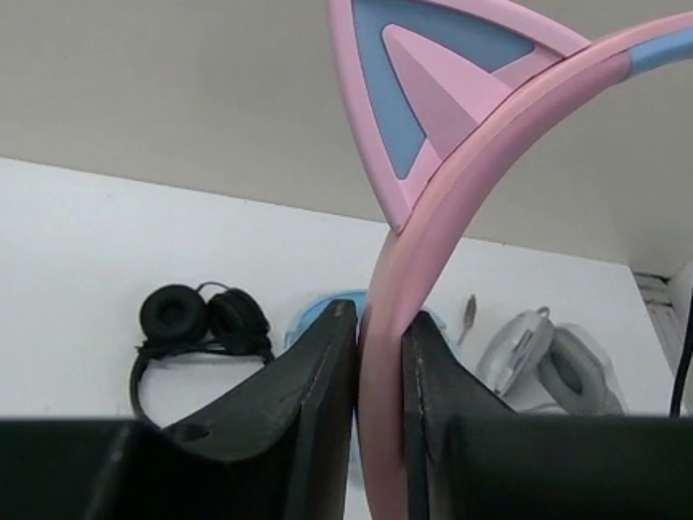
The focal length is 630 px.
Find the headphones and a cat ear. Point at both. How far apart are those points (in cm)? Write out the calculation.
Headphones: at (228, 326), depth ≈ 66.4 cm
Cat ear: at (430, 50), depth ≈ 13.2 cm
Gap in the image plane ≈ 22.7 cm
Depth gap = 66.4 - 13.2 = 53.2 cm
Distance = √(gap in the image plane² + depth gap²) = √(22.7² + 53.2²) = 57.8 cm
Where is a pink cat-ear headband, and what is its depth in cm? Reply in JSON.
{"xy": [456, 77], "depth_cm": 13.2}
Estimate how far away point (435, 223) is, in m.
0.129
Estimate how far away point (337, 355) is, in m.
0.114
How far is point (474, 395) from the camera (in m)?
0.091
